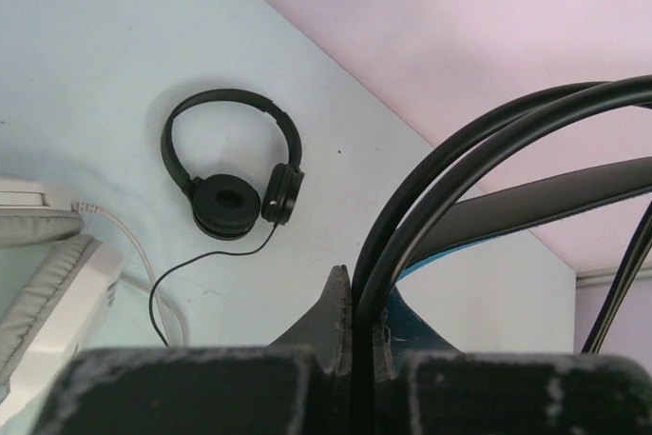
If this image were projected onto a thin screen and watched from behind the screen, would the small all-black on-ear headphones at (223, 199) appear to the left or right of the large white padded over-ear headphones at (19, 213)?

left

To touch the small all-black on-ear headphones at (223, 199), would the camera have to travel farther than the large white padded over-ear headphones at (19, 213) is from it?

yes

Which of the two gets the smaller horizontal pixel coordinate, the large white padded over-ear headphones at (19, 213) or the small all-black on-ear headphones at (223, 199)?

the large white padded over-ear headphones

